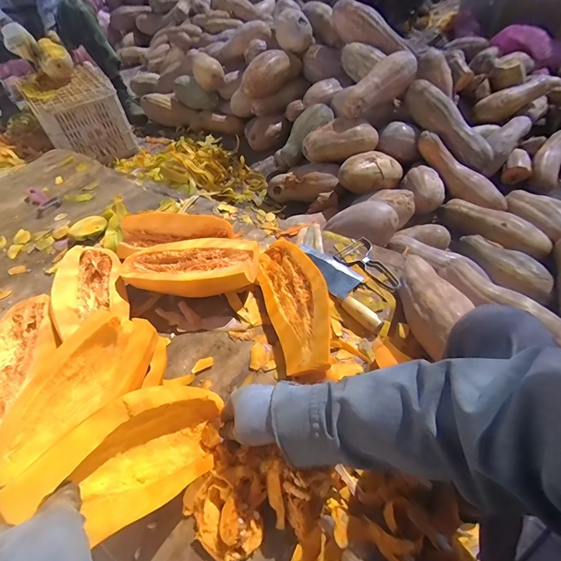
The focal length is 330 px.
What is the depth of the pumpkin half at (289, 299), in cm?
60.9
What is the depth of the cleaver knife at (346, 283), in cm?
67.6
